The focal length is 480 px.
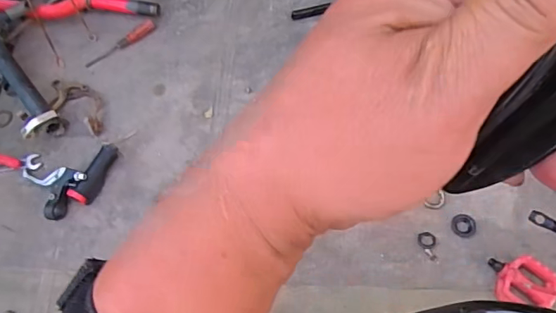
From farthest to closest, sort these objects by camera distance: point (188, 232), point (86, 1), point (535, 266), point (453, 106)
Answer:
point (86, 1), point (535, 266), point (188, 232), point (453, 106)

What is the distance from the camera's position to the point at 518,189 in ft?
2.496

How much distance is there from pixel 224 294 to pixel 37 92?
0.766 meters

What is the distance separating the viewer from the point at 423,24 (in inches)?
5.11

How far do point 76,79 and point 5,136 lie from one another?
0.487 feet

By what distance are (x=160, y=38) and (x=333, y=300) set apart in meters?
0.545

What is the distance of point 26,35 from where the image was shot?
886 mm

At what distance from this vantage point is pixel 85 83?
2.777 feet

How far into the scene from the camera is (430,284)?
0.714 meters

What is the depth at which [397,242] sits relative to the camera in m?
0.730

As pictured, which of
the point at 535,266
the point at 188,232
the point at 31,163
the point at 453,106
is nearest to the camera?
the point at 453,106

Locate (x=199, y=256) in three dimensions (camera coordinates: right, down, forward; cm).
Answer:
(-2.4, 3.1, 15.0)

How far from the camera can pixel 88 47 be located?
0.866m

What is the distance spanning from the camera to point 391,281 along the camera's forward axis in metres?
0.712

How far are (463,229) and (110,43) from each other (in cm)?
67.9

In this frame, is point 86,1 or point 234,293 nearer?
point 234,293

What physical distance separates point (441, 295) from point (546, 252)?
7.01 inches

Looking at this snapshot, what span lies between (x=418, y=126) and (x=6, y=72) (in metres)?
0.836

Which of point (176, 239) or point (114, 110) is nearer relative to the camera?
point (176, 239)

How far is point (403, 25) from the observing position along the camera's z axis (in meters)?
0.129

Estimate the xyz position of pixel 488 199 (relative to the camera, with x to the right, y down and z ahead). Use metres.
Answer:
(0.331, 0.068, 0.760)

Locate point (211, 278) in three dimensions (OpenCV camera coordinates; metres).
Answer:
(-0.021, 0.038, 0.151)

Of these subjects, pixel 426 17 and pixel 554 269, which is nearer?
pixel 426 17
